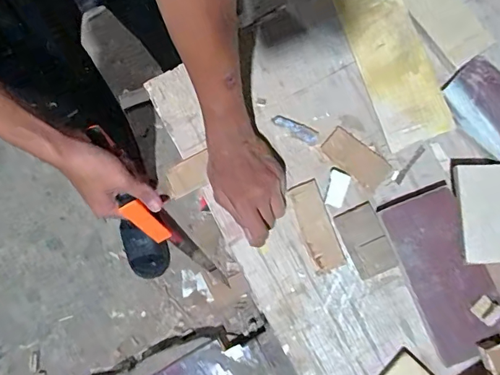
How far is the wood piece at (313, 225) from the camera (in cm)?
53.5
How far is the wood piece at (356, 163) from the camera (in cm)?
55.0
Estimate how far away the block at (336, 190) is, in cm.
53.7
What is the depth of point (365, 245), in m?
0.530
